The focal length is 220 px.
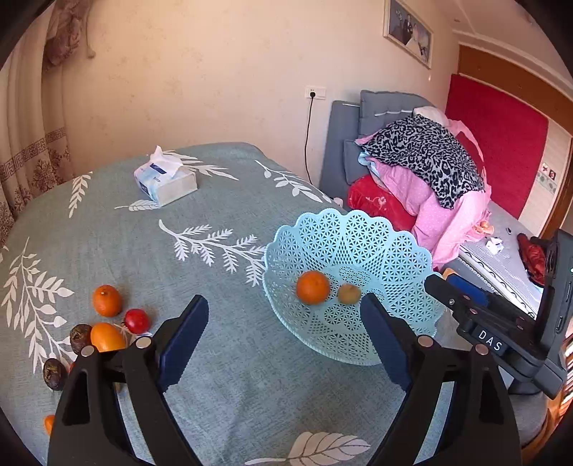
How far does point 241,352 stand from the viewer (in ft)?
0.65

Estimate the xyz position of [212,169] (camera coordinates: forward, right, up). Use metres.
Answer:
(0.495, -0.171, 0.162)

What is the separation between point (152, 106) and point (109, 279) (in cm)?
102.0

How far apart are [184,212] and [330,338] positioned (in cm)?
30.7

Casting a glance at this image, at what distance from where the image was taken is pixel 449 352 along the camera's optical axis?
0.189 ft

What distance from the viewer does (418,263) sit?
25.4 cm

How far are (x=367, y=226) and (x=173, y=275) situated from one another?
27.8 cm

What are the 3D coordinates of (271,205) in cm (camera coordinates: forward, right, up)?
(40.1, -2.2, 5.8)

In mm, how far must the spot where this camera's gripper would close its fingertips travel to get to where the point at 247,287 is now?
143

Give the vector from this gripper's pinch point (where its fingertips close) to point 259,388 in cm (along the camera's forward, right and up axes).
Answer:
(3.8, -2.3, -10.6)

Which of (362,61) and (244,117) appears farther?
(362,61)

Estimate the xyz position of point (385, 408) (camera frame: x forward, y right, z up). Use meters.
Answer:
(0.151, 0.101, -0.169)

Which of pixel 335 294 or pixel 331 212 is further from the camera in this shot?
pixel 331 212

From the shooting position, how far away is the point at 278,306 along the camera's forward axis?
0.20m

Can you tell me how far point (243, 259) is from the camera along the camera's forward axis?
0.980 feet

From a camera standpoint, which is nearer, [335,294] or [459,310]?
[459,310]

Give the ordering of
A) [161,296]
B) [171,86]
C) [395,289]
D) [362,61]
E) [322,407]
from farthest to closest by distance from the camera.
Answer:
1. [362,61]
2. [171,86]
3. [395,289]
4. [161,296]
5. [322,407]

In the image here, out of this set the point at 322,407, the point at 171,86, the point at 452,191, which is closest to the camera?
the point at 322,407

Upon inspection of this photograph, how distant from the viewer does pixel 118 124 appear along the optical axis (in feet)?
2.51

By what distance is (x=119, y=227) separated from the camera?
12.08 inches

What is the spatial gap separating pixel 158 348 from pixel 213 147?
59.9 centimetres

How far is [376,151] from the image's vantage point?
132.9cm

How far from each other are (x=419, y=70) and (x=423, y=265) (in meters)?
2.68

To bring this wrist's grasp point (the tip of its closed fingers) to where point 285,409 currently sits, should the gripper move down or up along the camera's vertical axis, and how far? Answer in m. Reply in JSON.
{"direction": "down", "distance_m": 0.120}

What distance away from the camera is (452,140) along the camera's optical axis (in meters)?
1.12

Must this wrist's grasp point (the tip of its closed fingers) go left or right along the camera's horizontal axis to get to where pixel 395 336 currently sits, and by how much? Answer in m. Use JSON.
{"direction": "right", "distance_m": 0.044}

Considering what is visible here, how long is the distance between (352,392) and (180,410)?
164mm
